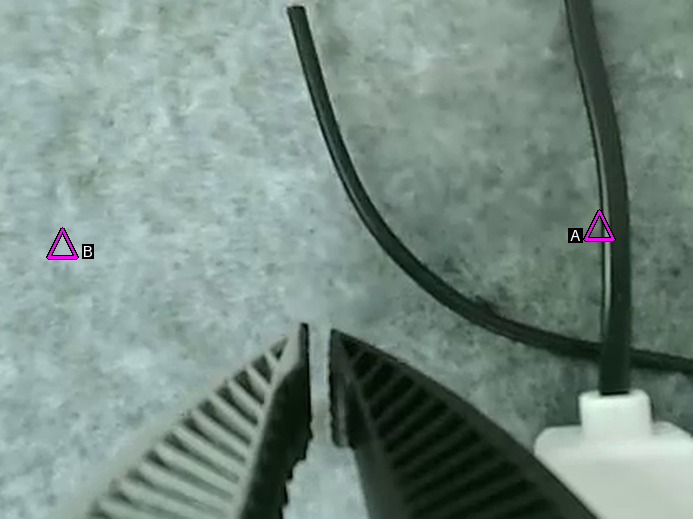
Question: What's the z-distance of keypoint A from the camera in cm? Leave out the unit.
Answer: 13.5

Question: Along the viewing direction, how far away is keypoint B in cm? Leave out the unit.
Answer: 14.9

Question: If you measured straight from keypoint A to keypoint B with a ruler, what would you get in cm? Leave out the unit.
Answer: 10.2

